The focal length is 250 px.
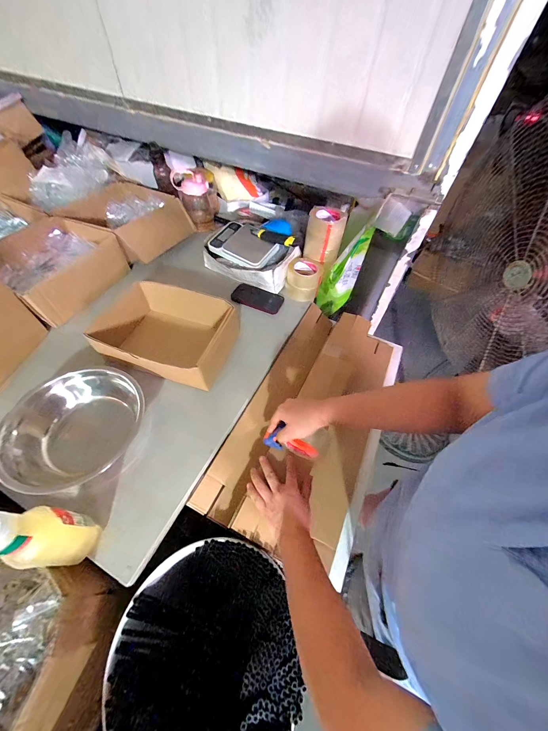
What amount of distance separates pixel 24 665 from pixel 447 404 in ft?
2.26

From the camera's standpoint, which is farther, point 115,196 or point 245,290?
point 115,196

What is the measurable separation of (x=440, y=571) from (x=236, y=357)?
573mm

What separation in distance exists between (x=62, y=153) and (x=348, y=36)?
1.17 m

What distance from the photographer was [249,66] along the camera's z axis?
0.78 m

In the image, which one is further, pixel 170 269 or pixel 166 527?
pixel 170 269

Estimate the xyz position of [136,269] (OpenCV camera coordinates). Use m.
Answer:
(-0.468, -0.324, 0.865)

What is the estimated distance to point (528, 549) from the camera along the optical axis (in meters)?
0.18

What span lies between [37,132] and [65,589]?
5.284 feet

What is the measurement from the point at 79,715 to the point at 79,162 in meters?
1.73

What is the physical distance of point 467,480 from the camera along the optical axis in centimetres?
26.2

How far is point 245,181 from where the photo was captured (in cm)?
112.2

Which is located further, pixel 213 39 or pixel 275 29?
pixel 213 39

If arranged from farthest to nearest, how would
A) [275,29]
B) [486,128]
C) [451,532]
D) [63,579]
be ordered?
[275,29], [486,128], [63,579], [451,532]

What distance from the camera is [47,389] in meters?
0.52

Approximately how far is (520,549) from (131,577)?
1.711 feet

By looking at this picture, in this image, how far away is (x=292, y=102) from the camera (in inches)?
33.18

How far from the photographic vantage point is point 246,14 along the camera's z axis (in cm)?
65.3

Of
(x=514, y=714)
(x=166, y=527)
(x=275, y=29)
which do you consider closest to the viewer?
(x=514, y=714)

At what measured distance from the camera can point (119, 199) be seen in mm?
1015

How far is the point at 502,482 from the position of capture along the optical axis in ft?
0.75

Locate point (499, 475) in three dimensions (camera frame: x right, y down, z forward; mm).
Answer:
(207, 101, 234)

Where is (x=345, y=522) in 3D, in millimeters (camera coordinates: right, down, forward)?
(153, 336, 546)
